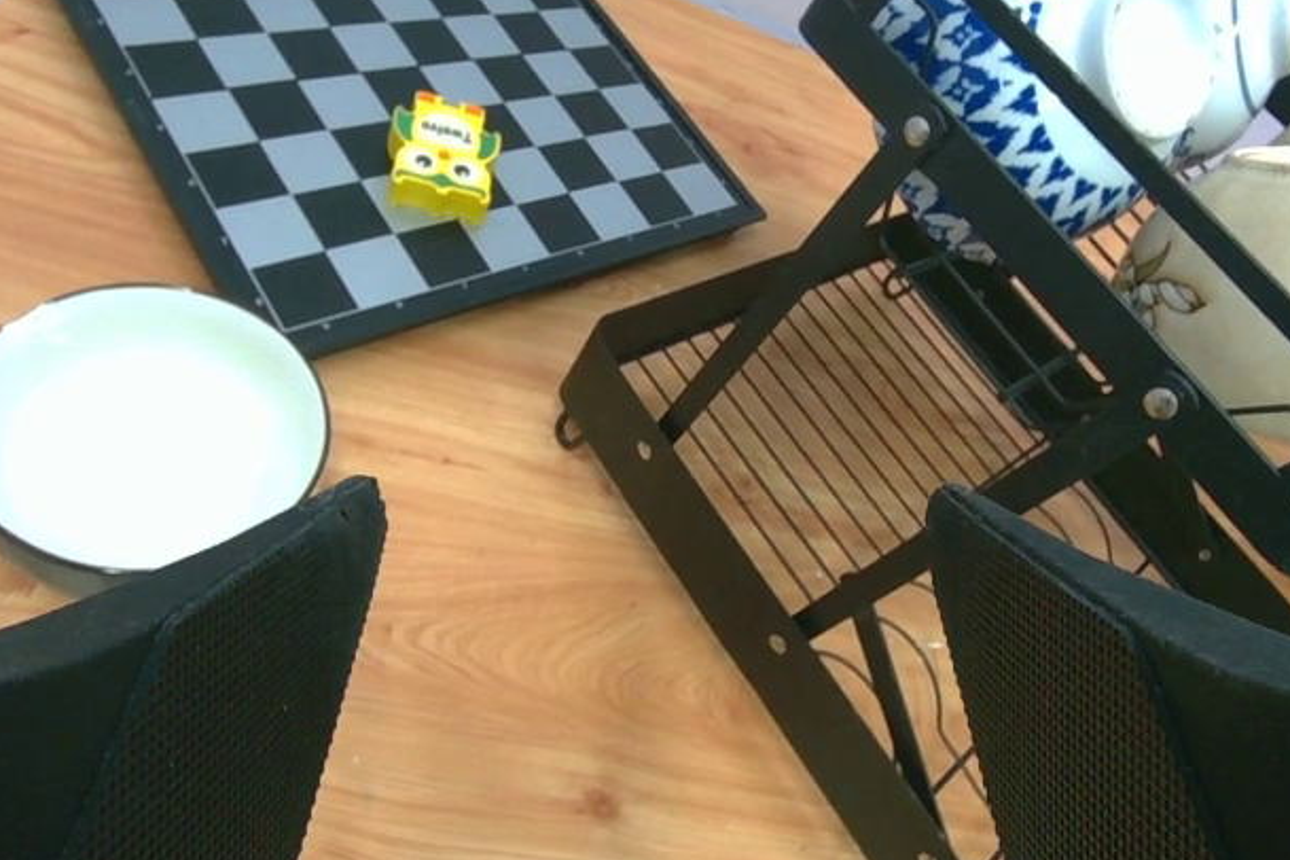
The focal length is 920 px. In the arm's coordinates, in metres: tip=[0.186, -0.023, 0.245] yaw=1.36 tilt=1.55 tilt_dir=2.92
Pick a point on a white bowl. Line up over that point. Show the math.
White bowl: pixel (136, 431)
Where the gripper would land: (389, 821)
Offset right in the picture ≈ -0.120 m
Offset up in the picture ≈ 0.112 m
Picture right, in the arm's axes = (cos(yaw), sin(yaw)) = (cos(1.36), sin(1.36)) = (0.209, 0.978)
Picture up, in the arm's axes = (-sin(yaw), cos(yaw)) = (-0.978, 0.209)
Move = offset right · picture right + offset up · picture up = -0.120 · (0.209, 0.978) + 0.112 · (-0.978, 0.209) = (-0.135, -0.094) m
Goal = tip + move = (0.186, -0.023) + (-0.135, -0.094) = (0.051, -0.117) m
Length of the move = √((-0.135)² + (-0.094)²) = 0.165 m
Lined up before the move (within 0.02 m)? 0.165 ≥ 0.02, so no
